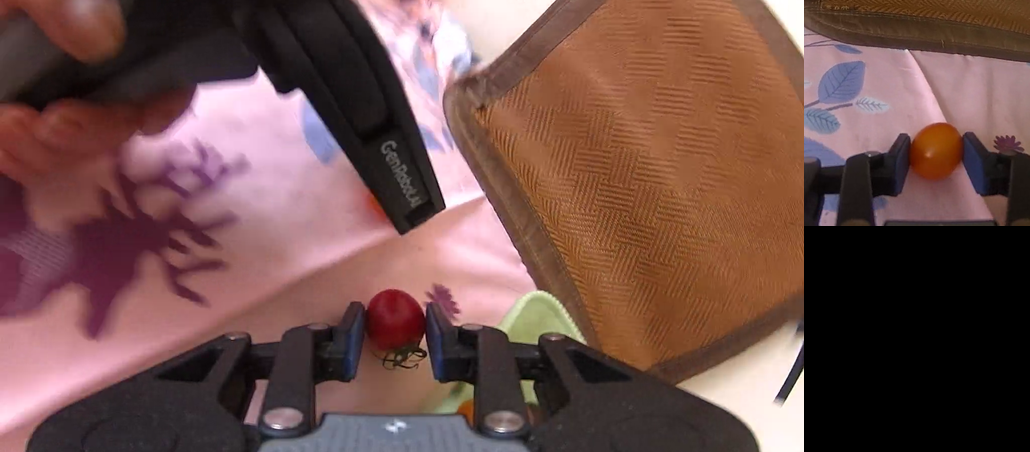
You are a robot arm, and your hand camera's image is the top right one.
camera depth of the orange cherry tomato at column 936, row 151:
14.9 centimeters.
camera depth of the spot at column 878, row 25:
24.7 centimeters.
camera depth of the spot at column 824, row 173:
9.5 centimeters.
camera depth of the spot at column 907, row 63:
23.6 centimeters.
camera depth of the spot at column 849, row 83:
19.7 centimeters.
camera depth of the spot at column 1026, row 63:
30.9 centimeters.
